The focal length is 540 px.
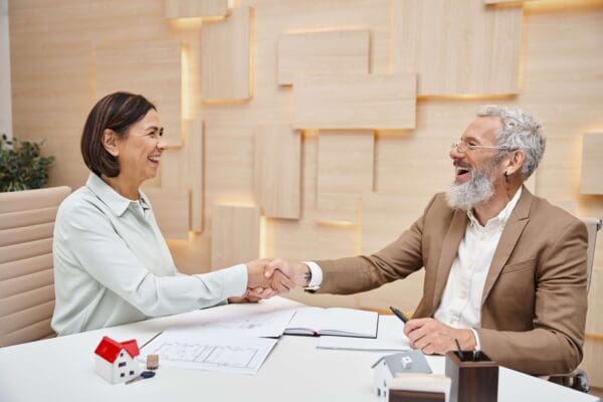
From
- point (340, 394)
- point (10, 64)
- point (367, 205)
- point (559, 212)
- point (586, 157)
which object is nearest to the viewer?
point (340, 394)

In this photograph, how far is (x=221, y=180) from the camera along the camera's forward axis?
10.8ft

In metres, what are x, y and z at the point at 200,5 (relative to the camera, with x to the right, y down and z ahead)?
(-0.59, -1.15, 3.18)

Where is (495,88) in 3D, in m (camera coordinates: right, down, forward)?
(0.92, -0.53, 2.55)

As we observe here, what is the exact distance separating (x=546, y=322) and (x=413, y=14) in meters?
1.69

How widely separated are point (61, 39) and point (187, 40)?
101 cm

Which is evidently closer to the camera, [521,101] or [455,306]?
[455,306]

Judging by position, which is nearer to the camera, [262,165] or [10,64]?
[262,165]

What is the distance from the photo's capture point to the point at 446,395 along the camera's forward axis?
3.37ft

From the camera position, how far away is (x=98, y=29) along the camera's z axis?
11.7ft

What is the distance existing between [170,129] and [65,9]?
120cm

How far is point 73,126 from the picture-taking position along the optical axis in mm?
3713

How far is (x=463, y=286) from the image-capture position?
6.24 ft

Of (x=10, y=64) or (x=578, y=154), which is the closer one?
(x=578, y=154)

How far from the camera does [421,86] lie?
2.70 meters

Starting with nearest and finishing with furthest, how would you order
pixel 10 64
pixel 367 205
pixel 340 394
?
1. pixel 340 394
2. pixel 367 205
3. pixel 10 64

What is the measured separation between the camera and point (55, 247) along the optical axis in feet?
5.86

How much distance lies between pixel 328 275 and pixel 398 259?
32cm

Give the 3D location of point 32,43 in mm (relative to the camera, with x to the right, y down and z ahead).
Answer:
(-1890, -1106, 3805)

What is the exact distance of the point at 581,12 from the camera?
2.41m

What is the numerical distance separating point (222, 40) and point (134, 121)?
1371 mm

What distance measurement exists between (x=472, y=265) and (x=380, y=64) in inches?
52.5

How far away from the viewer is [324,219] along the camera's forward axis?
299cm
